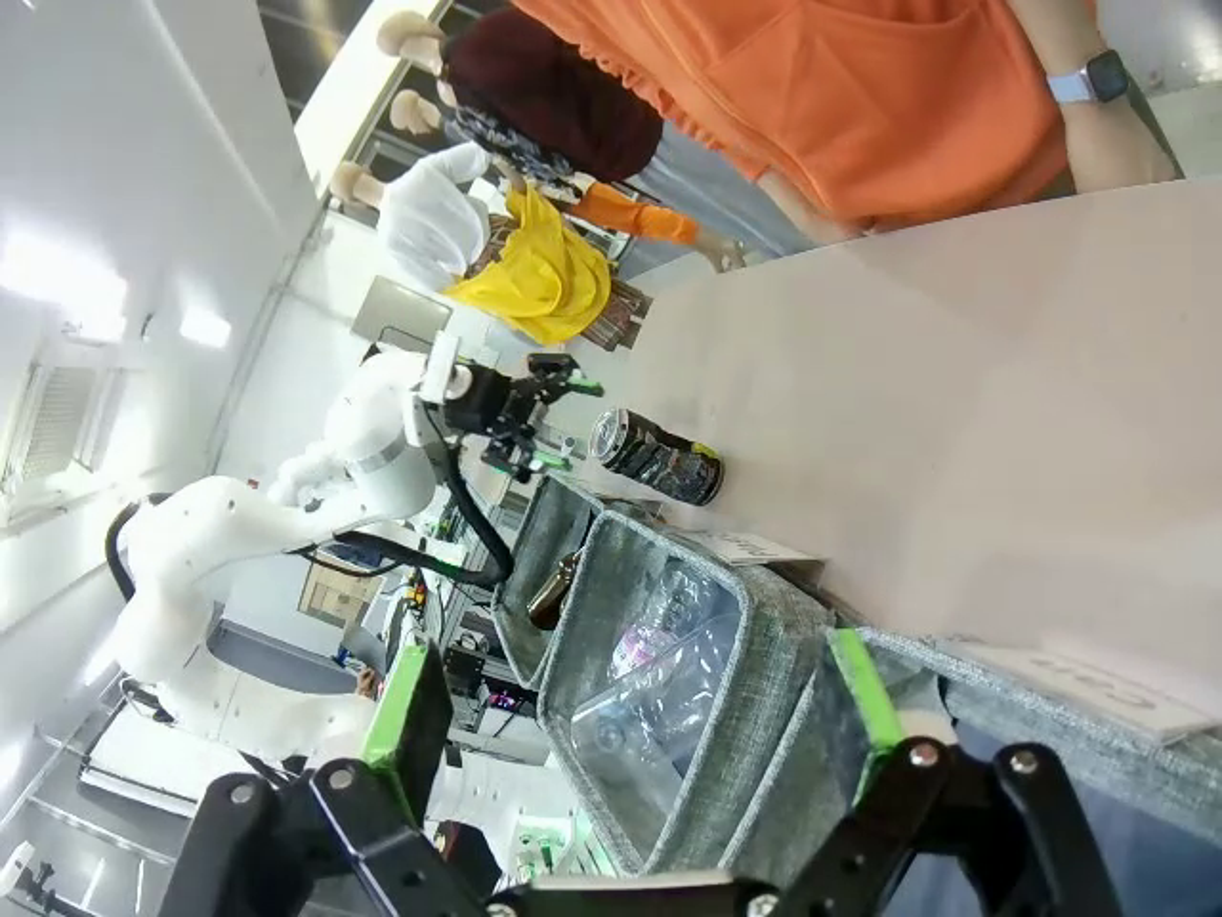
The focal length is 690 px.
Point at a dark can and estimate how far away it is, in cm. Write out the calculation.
Position in the image: (631, 444)
Opposite edges: (595, 429), (718, 485)
Size in the image = sqrt((718 - 595)^2 + (485 - 429)^2) = 135 px
True size: about 13.4 cm
Distance = focal length * true size / size in the image = 690 * 13.4 / 135 = 68.5 cm
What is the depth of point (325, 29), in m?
4.061
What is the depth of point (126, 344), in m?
2.676
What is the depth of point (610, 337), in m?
2.654
